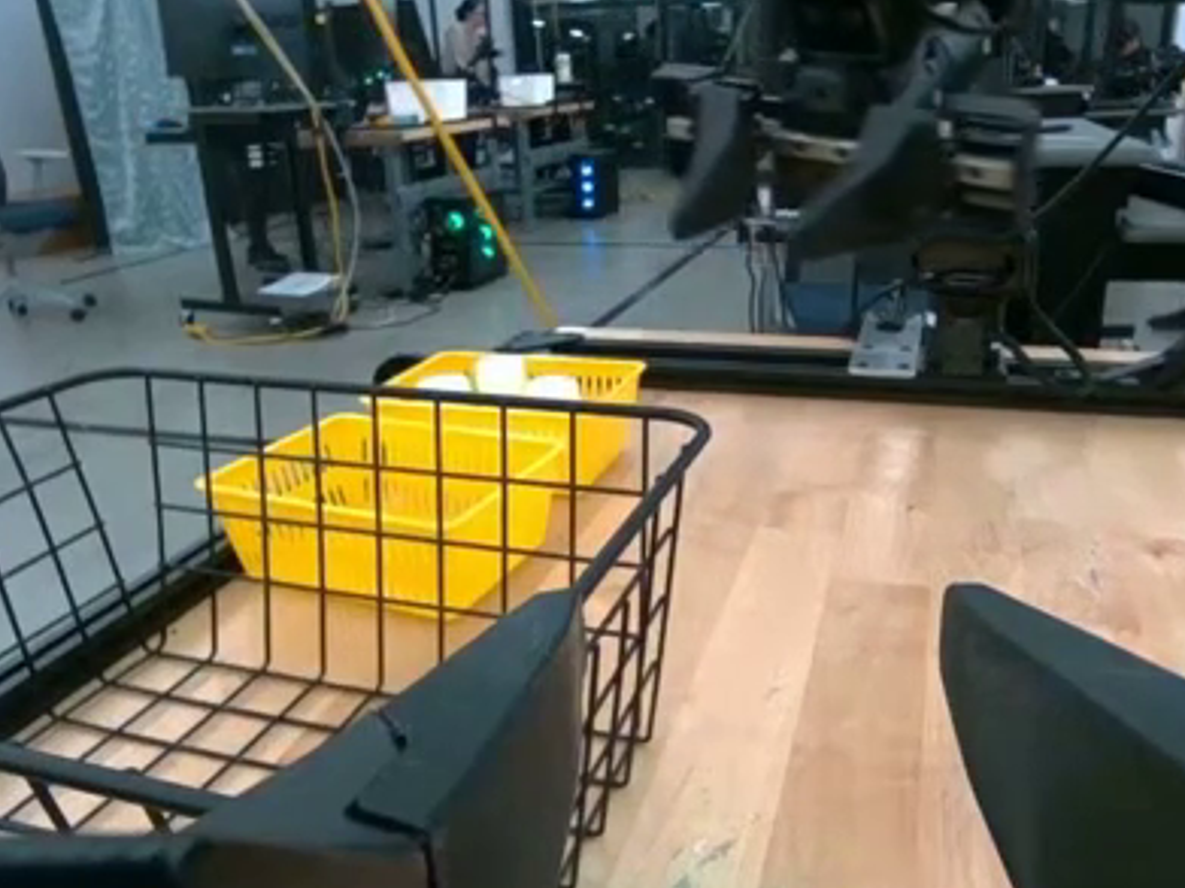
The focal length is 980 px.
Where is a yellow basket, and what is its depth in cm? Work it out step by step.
Position in the image: (456, 531)
Edges: (197, 486), (543, 531)
Apparent size = √((543 - 197)² + (531 - 486)²) = 349 px
Actual size ≈ 17.4 cm
Depth = focal length × actual size / apparent size = 980 × 17.4 / 349 = 48.9 cm
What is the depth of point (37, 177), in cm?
509.5
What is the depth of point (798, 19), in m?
0.42
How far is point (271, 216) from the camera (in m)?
4.51
